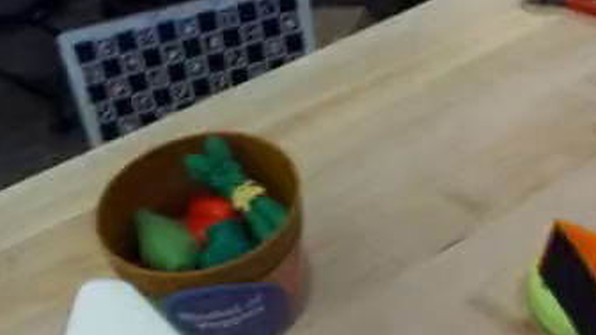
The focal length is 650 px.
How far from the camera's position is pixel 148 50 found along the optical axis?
1.645 m

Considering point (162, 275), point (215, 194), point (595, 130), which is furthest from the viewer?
point (595, 130)

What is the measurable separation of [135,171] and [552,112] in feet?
1.242

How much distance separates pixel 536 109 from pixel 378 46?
19.6 cm

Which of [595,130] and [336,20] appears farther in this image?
[336,20]

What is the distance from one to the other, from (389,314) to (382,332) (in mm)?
16

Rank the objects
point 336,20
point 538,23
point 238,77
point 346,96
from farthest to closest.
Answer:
point 336,20 → point 238,77 → point 538,23 → point 346,96

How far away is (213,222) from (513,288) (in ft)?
0.698

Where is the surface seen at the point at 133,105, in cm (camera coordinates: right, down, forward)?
(-43.3, -16.3, 168.5)

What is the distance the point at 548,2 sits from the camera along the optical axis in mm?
765

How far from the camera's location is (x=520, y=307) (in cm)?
44.3

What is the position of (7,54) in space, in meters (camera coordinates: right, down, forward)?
(-1.318, -0.516, 2.882)

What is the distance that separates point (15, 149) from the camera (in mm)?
2346

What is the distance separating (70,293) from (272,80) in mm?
325

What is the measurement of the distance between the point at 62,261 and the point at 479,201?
34.6cm

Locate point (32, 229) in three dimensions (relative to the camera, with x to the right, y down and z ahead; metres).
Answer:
(-0.239, 0.056, 0.562)

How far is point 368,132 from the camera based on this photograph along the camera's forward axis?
0.617 meters

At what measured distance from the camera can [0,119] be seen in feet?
8.286

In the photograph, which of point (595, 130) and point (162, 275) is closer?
point (162, 275)

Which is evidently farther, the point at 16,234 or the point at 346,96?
the point at 346,96

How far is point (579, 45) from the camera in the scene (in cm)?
68.9

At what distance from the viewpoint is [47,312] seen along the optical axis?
482 mm

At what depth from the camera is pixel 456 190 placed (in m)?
0.540
